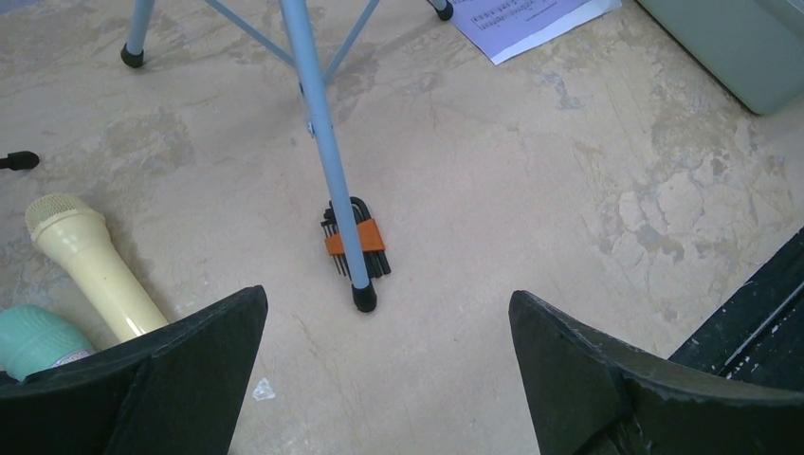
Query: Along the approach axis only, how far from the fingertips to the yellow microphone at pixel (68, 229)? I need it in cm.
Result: 13.2 cm
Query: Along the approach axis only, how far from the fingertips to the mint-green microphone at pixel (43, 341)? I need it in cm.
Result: 5.3 cm
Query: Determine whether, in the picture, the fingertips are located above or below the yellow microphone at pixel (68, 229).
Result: Below
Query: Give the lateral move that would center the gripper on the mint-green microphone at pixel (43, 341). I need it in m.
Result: Left by 0.253 m
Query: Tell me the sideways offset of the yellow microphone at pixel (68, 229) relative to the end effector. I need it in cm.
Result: Left by 26.0 cm
